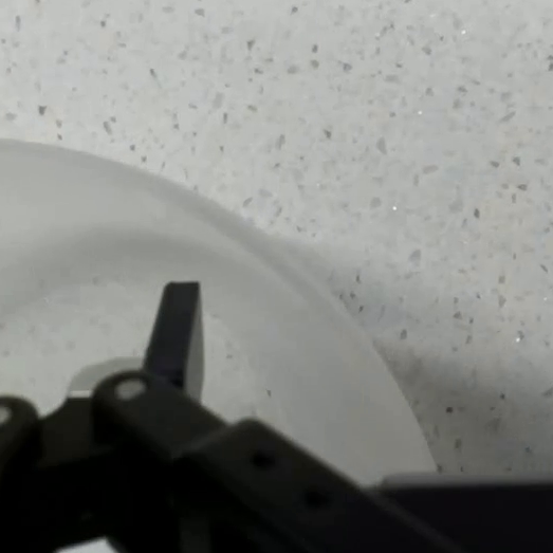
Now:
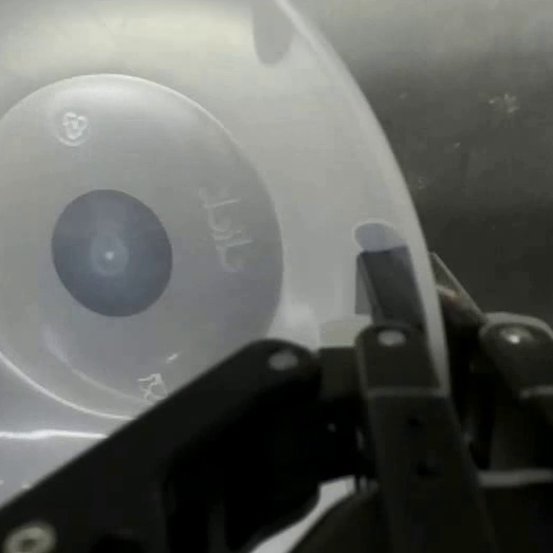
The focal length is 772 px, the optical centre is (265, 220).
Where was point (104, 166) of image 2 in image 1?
out of view
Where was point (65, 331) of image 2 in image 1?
out of view
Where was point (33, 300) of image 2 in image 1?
out of view
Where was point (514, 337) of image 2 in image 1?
on the gripper
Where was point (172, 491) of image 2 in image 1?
on the gripper
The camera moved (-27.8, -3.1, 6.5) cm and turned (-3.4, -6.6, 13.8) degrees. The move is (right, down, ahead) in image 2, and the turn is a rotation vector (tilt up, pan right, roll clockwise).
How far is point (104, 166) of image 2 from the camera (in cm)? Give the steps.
In image 1: out of view, so can't triangulate
Estimated depth ≈ 22.8 cm
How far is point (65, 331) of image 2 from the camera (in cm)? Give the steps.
In image 1: out of view, so can't triangulate
Estimated depth ≈ 24.4 cm
